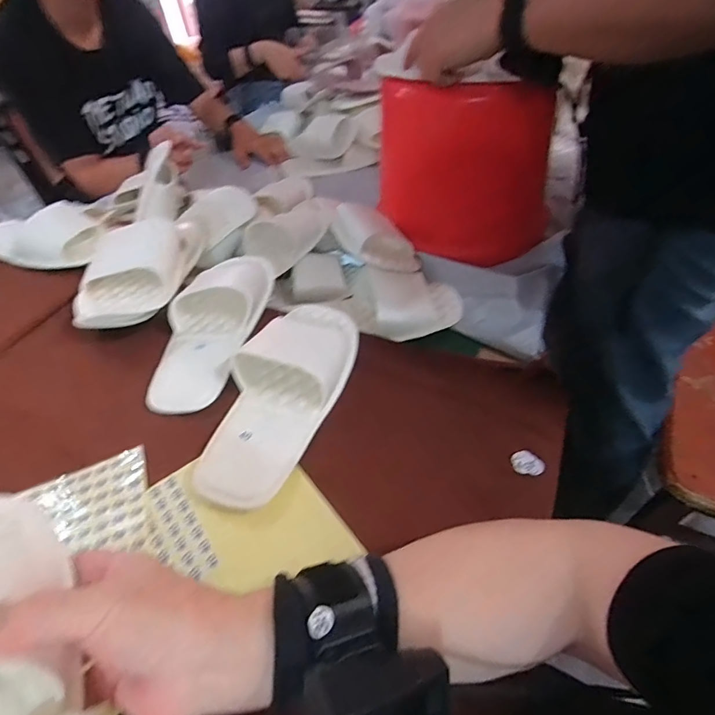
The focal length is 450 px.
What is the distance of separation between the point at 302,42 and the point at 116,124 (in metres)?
0.745

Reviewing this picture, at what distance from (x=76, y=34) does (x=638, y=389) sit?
143.7 cm

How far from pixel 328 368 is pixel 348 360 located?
35mm

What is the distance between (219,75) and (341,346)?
1753 millimetres

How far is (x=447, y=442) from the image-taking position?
1.279 ft

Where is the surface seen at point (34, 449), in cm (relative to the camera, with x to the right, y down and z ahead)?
(-31.4, 9.0, 43.8)

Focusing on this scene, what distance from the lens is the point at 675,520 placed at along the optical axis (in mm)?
793

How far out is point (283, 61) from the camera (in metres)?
1.448

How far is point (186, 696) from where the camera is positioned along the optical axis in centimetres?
21.6

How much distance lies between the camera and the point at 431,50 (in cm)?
53.5

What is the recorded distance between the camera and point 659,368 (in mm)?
666

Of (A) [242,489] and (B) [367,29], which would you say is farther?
(B) [367,29]

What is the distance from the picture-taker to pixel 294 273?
682mm

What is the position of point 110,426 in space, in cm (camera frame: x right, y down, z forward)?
(-24.7, 6.9, 45.1)

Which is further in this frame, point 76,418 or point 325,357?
point 76,418

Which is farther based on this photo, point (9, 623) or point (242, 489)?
point (242, 489)

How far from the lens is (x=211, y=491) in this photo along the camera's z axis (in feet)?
1.185

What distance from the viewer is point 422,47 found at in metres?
0.544

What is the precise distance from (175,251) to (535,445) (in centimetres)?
46.3

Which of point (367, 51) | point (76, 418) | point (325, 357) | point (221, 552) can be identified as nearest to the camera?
point (221, 552)

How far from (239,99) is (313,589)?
1.846 m

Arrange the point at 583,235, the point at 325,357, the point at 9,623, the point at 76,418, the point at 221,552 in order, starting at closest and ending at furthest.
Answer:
the point at 9,623 → the point at 221,552 → the point at 325,357 → the point at 76,418 → the point at 583,235

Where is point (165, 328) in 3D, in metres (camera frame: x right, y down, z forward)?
(-0.219, -0.033, 0.514)
